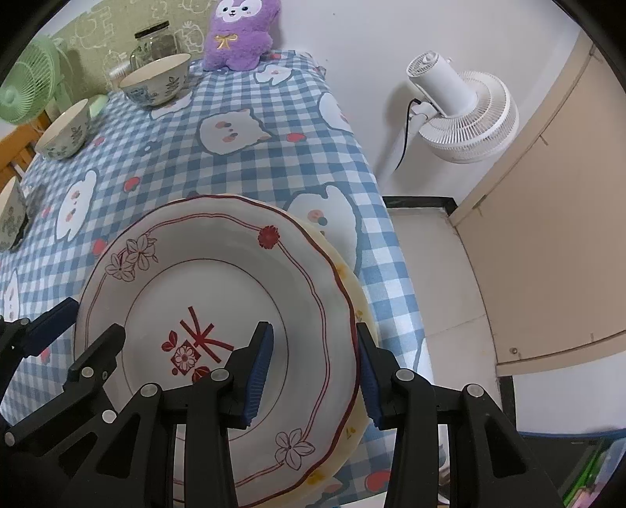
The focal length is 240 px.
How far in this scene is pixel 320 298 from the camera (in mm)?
111

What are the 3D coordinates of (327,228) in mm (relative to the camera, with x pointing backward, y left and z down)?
(-197, -13, -33)

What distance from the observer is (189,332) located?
12.7 centimetres

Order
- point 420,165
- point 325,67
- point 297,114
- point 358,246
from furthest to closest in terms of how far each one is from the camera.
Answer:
point 420,165 → point 325,67 → point 297,114 → point 358,246

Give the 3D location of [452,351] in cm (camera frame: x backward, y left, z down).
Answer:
(-89.4, -62.3, 36.8)

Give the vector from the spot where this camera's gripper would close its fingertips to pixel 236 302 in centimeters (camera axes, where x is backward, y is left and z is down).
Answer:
(-0.4, 4.4, -1.7)

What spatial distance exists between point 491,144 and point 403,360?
19.12 inches

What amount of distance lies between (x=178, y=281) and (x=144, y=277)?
26 mm

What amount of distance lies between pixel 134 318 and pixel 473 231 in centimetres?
129.4

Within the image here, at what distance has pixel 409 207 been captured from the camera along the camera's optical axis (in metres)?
1.14

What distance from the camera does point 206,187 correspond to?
0.20 m

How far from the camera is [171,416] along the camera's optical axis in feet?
0.20

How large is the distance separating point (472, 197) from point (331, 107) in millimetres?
1032

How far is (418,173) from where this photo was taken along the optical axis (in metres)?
0.90

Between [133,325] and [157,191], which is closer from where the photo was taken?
[133,325]

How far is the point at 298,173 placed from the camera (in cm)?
21.9

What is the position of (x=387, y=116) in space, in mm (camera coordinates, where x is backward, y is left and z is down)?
(-609, -234, -466)

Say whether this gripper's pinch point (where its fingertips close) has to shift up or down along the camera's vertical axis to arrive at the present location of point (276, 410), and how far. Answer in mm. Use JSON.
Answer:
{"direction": "down", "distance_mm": 37}

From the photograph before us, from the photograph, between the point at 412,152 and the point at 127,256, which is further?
the point at 412,152

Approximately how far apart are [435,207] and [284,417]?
133.8 cm

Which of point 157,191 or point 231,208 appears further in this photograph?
point 157,191

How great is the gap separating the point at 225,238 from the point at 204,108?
0.26 m

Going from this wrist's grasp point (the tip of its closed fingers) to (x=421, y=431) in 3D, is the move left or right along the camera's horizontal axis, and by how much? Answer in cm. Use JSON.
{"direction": "right", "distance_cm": 3.0}

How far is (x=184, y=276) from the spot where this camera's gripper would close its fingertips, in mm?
87

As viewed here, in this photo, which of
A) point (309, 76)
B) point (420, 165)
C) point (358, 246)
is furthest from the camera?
point (420, 165)

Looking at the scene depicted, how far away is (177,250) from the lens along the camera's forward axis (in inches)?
5.33

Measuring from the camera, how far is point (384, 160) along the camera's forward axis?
31.46 inches
